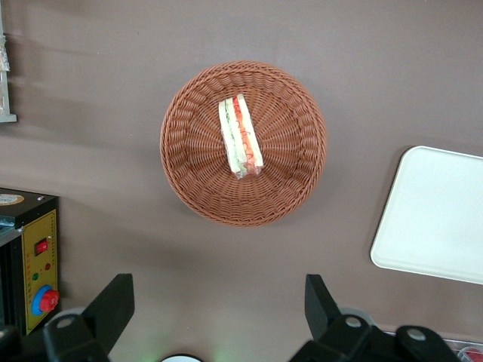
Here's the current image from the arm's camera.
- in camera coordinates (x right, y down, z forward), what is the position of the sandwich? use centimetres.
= (-0.3, -7.7, 46.8)
